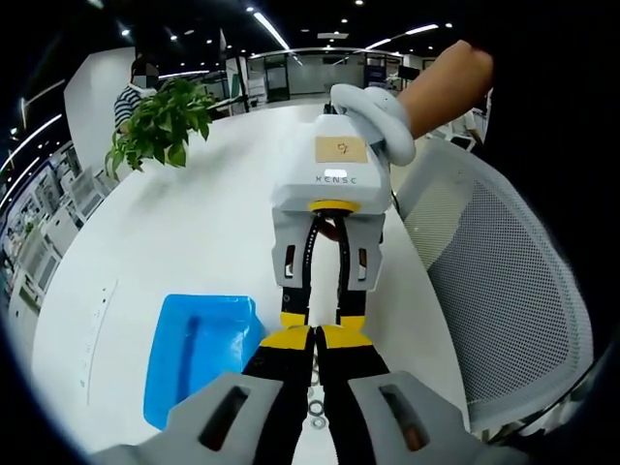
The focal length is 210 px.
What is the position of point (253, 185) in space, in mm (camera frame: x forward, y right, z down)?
(473, -148, -117)

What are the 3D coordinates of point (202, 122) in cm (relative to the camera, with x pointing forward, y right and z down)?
(47.6, -33.0, -32.9)

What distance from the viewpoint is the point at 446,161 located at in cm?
28.5

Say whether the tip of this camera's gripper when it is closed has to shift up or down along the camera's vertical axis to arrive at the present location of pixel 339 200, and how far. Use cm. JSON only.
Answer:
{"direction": "up", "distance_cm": 7.5}

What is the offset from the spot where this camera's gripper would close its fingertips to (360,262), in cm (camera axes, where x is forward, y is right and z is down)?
(4.2, 3.3, -3.6)

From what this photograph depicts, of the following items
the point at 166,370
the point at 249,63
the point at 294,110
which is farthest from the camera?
the point at 249,63

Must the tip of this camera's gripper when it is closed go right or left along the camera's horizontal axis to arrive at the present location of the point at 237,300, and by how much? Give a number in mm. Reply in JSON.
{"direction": "left", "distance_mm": 84}

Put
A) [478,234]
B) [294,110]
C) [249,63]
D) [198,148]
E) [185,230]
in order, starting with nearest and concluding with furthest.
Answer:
[478,234], [185,230], [198,148], [294,110], [249,63]

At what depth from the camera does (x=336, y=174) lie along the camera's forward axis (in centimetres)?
9.1

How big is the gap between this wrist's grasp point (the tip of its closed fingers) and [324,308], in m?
0.130

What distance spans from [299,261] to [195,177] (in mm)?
575

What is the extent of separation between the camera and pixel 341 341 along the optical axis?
8.6 cm

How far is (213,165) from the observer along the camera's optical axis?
0.614m

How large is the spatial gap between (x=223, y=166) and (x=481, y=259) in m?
0.699

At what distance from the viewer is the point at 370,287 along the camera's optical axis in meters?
0.157

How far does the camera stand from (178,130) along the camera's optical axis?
0.415m

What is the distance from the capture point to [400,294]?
0.245m

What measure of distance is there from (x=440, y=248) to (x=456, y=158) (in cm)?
15.5

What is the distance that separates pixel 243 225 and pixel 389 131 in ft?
1.068

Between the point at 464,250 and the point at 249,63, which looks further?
the point at 249,63

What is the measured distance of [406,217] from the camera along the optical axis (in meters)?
0.378

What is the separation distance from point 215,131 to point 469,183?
4.359 ft

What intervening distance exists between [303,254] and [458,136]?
2178mm

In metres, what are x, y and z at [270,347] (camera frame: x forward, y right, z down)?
(0.080, -0.019, 0.051)

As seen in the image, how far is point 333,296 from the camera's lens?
0.251 metres

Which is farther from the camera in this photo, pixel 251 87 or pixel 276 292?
pixel 251 87
